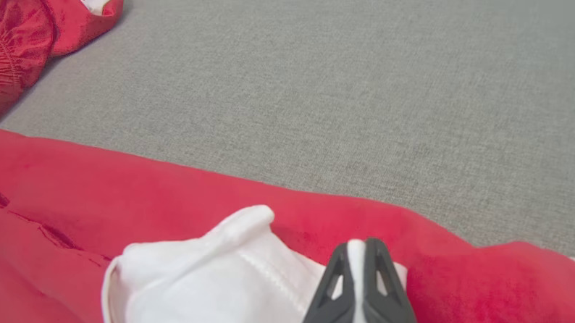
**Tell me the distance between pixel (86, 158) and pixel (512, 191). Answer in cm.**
25

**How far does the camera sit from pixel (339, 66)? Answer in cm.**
24

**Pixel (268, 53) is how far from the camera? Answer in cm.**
29

